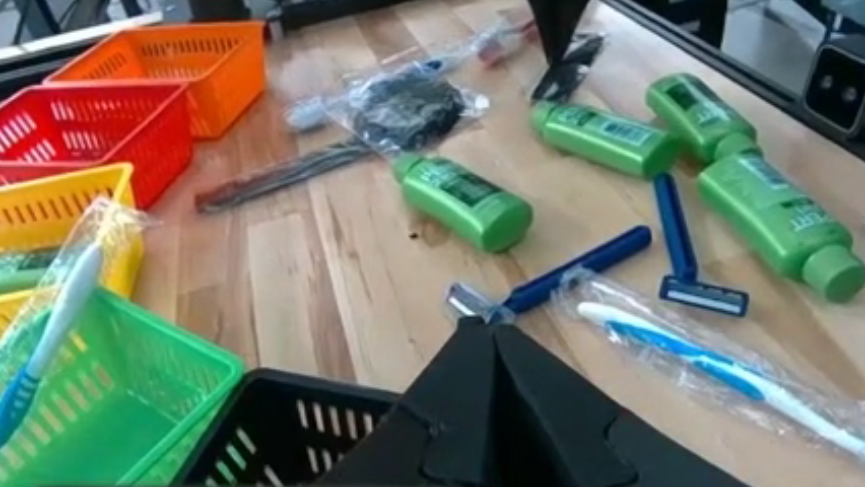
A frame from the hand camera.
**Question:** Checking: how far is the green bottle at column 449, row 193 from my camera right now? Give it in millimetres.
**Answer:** About 378mm from the camera.

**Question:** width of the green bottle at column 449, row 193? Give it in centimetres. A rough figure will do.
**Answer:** Close to 3cm.

